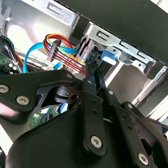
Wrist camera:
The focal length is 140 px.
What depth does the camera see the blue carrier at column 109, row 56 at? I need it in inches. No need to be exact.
Maybe 6 inches.
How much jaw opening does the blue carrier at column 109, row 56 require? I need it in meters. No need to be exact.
That'd be about 0.01 meters.
